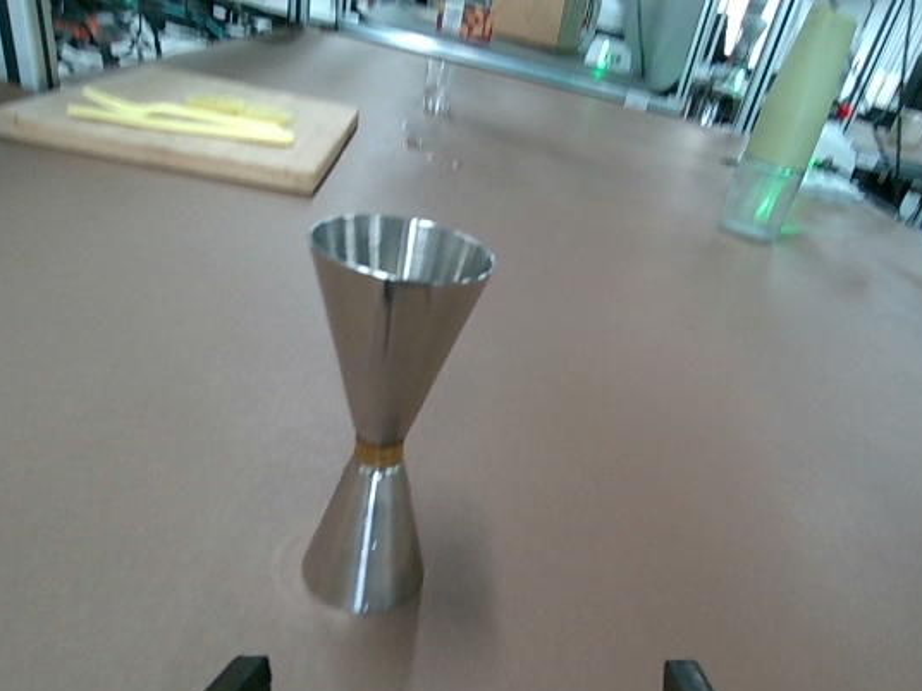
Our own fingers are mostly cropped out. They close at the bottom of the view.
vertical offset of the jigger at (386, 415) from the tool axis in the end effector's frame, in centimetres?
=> Up 6.2cm.
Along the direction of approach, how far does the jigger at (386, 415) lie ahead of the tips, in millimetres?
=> 26mm.
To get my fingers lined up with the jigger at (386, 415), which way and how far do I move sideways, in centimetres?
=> Left 2.4cm.
